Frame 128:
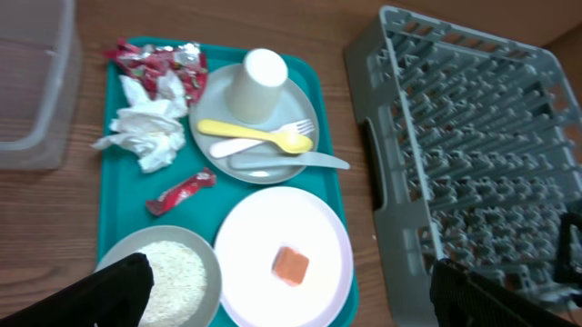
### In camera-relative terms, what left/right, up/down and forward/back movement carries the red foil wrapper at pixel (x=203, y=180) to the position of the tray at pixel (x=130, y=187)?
Left by 80 millimeters, then down by 8 millimeters, then back by 21 millimeters.

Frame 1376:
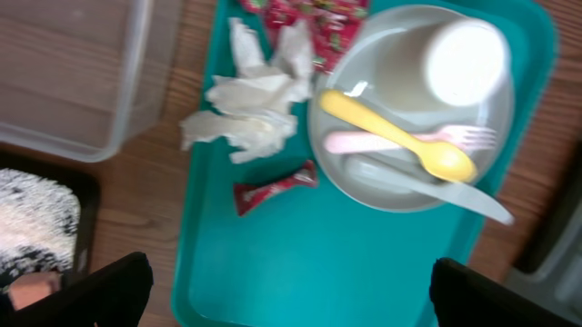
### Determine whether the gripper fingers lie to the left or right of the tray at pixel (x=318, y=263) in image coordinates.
Left.

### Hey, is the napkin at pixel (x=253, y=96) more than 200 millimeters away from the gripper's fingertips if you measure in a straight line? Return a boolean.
False

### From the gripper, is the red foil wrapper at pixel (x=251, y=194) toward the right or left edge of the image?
Left.

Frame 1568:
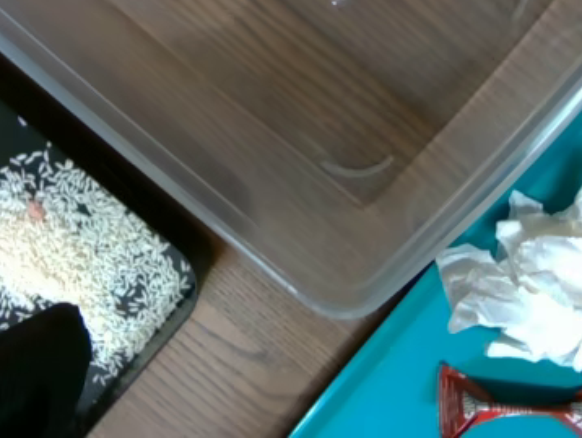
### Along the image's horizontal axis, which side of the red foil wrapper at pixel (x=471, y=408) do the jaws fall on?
Left.

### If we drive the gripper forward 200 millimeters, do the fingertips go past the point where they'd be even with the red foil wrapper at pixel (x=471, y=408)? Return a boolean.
True

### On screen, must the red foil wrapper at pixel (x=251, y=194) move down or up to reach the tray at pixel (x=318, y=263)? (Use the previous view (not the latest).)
Down.

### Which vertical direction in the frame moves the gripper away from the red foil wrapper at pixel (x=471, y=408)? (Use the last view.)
Up.

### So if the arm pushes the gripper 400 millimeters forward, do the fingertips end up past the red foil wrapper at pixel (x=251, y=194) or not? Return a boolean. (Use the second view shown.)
True

